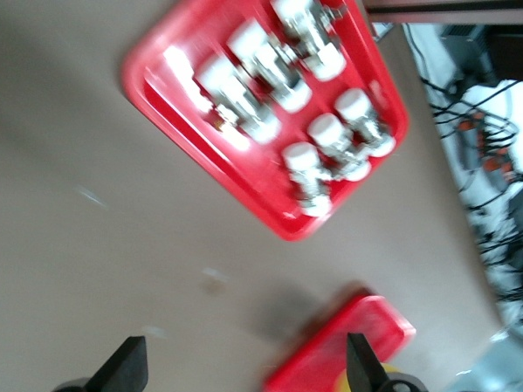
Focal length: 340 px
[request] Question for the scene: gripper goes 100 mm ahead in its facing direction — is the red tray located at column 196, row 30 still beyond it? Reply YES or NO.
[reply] YES
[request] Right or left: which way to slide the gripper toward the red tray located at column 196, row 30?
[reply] left
